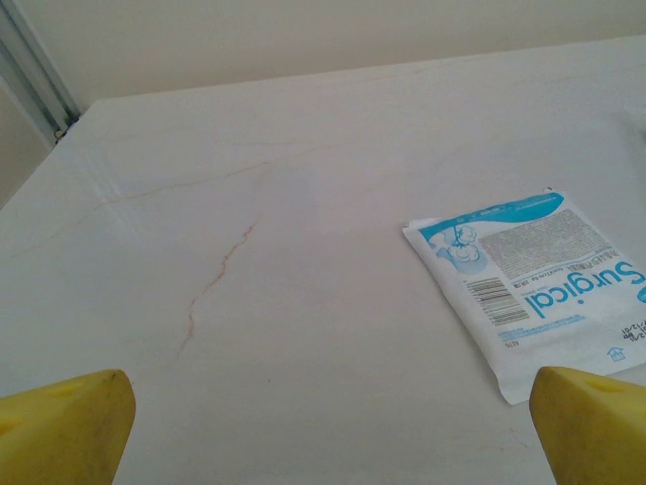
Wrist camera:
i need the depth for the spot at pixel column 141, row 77 Roughly 16.7 in.
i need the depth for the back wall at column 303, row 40 Roughly 15.7 in.
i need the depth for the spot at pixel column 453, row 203 Roughly 9.6 in.
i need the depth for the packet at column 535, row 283 Roughly 7.6 in.
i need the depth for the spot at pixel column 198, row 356 Roughly 7.6 in.
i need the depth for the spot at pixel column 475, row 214 Roughly 9.1 in.
